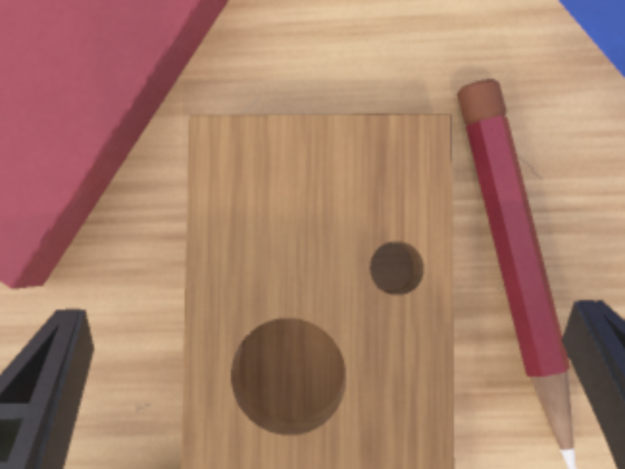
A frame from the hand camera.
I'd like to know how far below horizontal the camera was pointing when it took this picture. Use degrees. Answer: about 88 deg
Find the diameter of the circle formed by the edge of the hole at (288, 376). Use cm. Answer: about 2.5 cm
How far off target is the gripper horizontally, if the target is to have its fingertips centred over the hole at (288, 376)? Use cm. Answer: about 1.6 cm
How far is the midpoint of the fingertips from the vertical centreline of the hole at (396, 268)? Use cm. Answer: about 1.8 cm
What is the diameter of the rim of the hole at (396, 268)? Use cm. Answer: about 1.2 cm
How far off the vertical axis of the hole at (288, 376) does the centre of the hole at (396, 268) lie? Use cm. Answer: about 3.3 cm
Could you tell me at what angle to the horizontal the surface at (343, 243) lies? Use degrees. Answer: about 0 deg
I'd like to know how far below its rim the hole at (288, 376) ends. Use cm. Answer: about 1.5 cm
